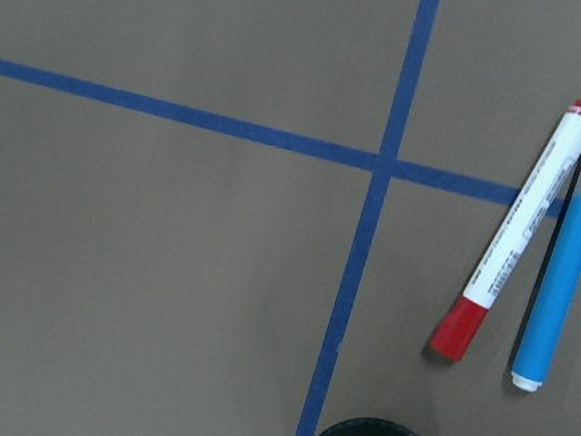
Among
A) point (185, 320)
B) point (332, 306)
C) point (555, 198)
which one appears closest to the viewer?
point (555, 198)

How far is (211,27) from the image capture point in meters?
0.363

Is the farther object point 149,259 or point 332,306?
point 149,259

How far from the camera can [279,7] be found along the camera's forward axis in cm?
35.2

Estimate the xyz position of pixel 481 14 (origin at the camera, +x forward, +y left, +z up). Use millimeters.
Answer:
(323, -100, 107)

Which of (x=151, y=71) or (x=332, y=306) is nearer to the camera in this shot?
(x=332, y=306)

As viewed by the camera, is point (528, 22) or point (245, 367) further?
point (245, 367)

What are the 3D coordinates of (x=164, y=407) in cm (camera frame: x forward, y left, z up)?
(35.6, 7.3, -11.0)

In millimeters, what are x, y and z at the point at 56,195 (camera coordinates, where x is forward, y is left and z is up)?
(384, 146, 14)

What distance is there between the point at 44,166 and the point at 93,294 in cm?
8.8

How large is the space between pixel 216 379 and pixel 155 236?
9.1 cm

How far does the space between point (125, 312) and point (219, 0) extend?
193 millimetres

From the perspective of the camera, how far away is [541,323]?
29.4 cm

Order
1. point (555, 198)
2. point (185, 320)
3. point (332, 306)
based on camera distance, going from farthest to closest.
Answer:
point (185, 320) > point (332, 306) > point (555, 198)

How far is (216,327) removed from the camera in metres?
0.351

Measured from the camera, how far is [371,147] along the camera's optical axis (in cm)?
33.4

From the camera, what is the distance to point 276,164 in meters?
0.347

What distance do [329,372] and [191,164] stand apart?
0.143 meters

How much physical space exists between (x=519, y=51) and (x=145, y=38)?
21.4cm

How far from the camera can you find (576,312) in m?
0.302

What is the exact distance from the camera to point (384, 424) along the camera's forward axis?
318 mm

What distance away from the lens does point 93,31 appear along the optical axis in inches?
15.08

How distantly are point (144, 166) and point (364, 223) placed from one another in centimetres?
13.7
